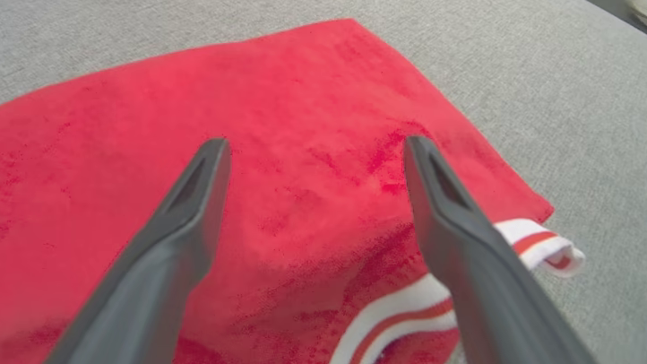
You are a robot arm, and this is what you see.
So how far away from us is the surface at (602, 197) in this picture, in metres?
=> about 0.249 metres
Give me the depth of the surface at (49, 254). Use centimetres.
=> about 12.6 centimetres
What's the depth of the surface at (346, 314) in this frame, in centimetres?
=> about 13.3 centimetres
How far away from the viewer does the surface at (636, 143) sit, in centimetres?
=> about 28.7 centimetres
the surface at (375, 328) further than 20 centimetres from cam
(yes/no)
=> no
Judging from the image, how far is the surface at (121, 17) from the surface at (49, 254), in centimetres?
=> about 16.1 centimetres
